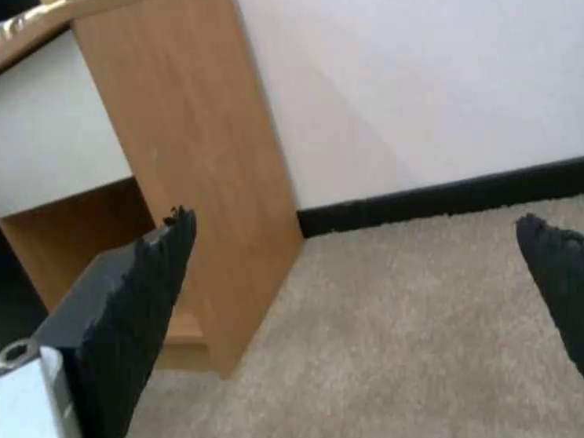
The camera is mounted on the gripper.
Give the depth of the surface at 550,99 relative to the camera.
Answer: approx. 21.8 in
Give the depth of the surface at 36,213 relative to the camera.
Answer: approx. 29.9 in
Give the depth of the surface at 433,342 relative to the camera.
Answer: approx. 19.3 in
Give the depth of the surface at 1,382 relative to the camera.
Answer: approx. 2.7 in
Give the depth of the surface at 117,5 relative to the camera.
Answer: approx. 20.1 in
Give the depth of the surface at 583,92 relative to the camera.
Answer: approx. 20.9 in
